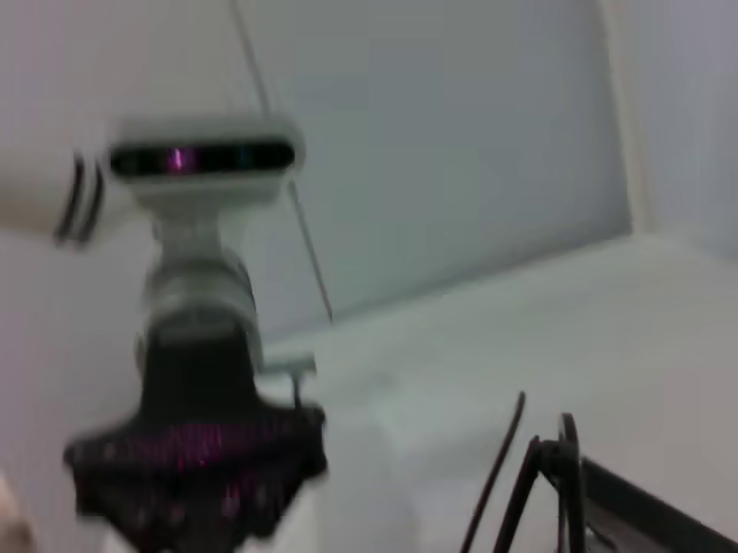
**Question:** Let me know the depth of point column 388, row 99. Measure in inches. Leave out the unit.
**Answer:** 28.2

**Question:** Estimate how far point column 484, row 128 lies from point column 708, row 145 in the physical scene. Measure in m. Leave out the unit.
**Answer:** 0.218

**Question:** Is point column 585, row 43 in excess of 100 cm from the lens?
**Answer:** no

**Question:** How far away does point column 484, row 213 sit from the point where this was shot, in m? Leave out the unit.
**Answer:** 0.785

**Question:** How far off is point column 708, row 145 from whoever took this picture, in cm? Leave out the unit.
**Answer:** 66.2

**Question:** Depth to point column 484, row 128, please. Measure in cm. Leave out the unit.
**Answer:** 75.2

